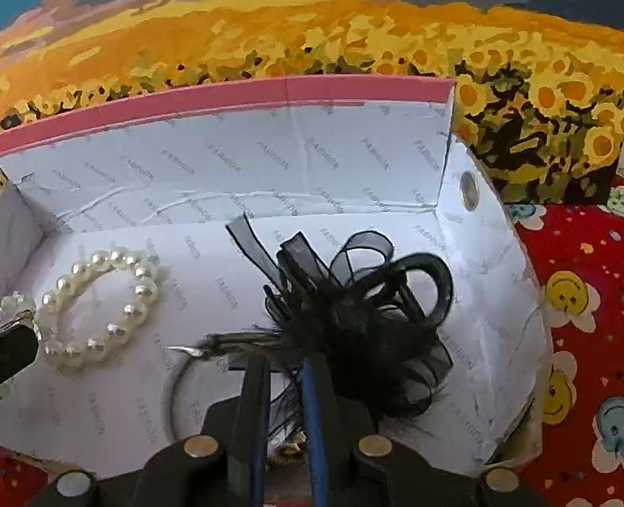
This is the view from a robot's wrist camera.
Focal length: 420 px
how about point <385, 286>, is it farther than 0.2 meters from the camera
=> No
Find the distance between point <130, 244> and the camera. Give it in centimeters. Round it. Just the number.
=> 24
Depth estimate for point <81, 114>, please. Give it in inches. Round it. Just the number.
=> 7
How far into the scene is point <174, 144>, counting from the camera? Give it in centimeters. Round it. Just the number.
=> 21
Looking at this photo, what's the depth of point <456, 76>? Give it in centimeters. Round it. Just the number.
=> 19
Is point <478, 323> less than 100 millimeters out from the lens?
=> No
